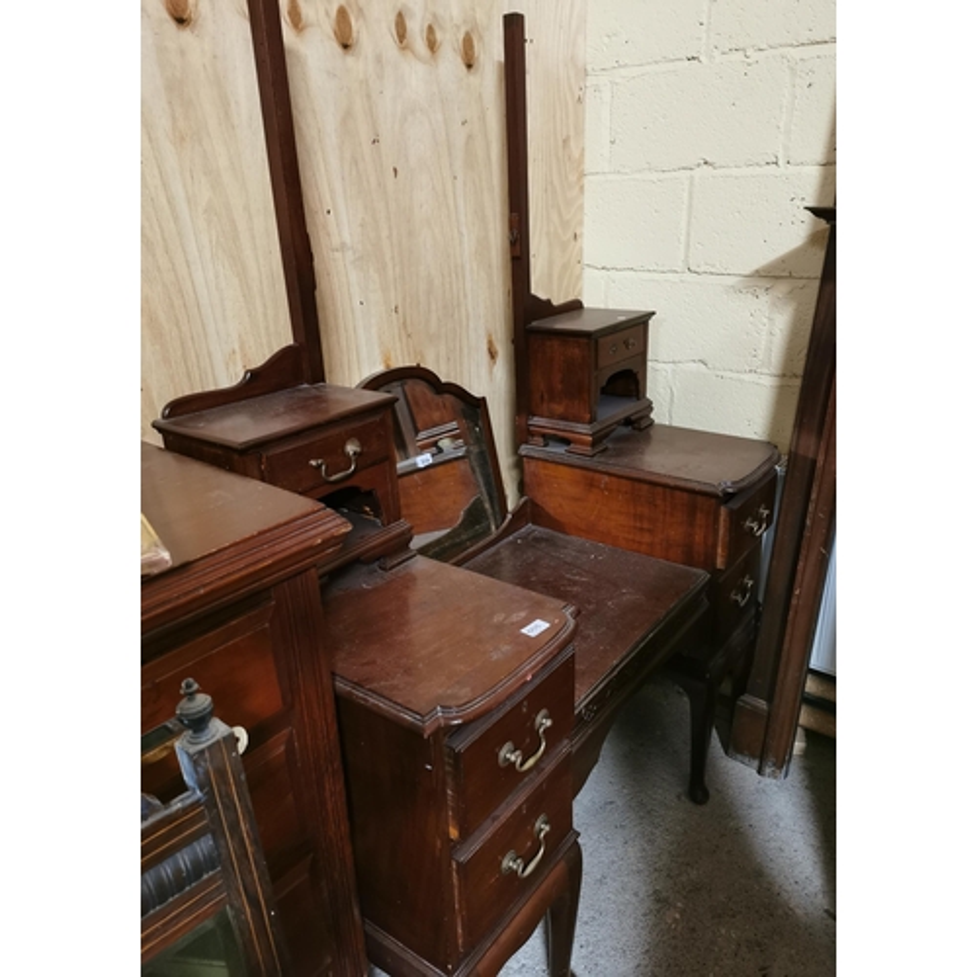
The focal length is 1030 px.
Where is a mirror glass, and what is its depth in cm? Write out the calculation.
Location: (444, 462)
Edges: (417, 368), (466, 552)
Apparent size = √((466 − 417)² + (552 − 368)²) = 190 px
Actual size ≈ 37.3 cm
Distance = focal length × actual size / apparent size = 1030 × 37.3 / 190 = 202.2 cm
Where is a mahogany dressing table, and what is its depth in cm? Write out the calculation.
Location: (677, 526)
Edges: (622, 428), (708, 796)
Apparent size = √((708 − 622)² + (796 − 428)²) = 378 px
Actual size ≈ 77.4 cm
Distance = focal length × actual size / apparent size = 1030 × 77.4 / 378 = 210.9 cm
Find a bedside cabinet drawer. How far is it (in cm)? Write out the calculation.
Location: (512, 850)
Edges: (462, 940), (569, 751)
Apparent size = √((569 − 462)² + (940 − 751)²) = 217 px
Actual size ≈ 32.1 cm
Distance = focal length × actual size / apparent size = 1030 × 32.1 / 217 = 152.4 cm
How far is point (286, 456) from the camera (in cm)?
152.7
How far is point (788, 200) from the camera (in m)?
2.107
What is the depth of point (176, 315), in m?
1.649
